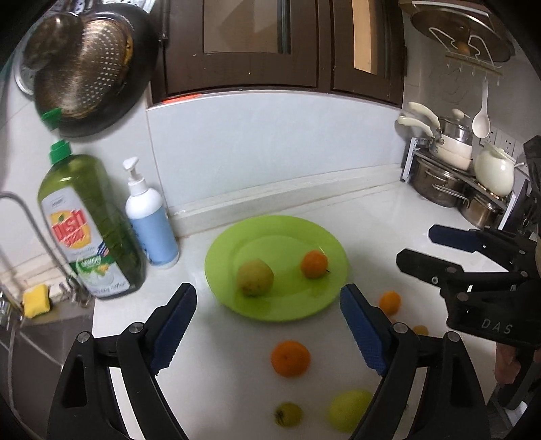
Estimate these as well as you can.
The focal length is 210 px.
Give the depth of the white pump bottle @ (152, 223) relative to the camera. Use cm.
It's about 25.9 centimetres away.
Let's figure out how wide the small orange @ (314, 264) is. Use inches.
My estimate is 1.5 inches.
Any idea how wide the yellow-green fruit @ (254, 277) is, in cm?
4.9 centimetres
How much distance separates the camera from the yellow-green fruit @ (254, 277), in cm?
Looks like 25.2 centimetres.
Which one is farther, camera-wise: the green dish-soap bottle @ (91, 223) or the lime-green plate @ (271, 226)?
The farther one is the lime-green plate.
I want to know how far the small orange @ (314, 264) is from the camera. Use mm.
Its depth is about 280 millimetres.
